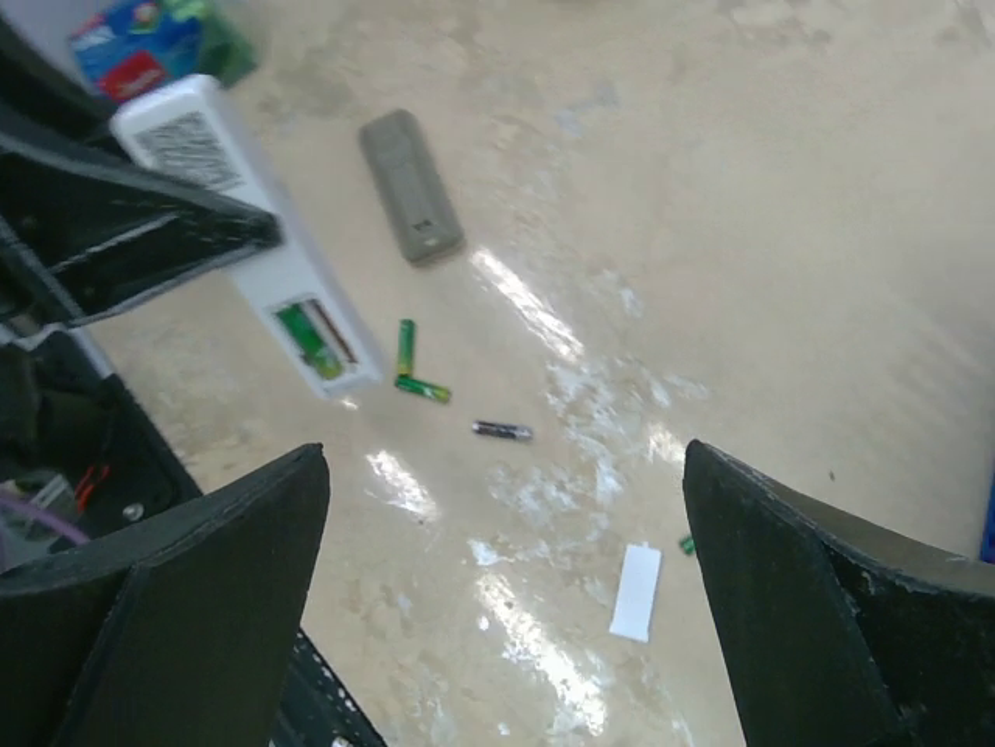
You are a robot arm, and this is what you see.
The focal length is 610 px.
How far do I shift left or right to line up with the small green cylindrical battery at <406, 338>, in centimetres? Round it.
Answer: 8 cm left.
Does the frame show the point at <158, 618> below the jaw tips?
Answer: Yes.
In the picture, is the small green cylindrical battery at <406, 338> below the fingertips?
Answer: No.
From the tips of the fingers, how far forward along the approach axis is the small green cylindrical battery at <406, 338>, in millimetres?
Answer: 247 mm along the approach axis.
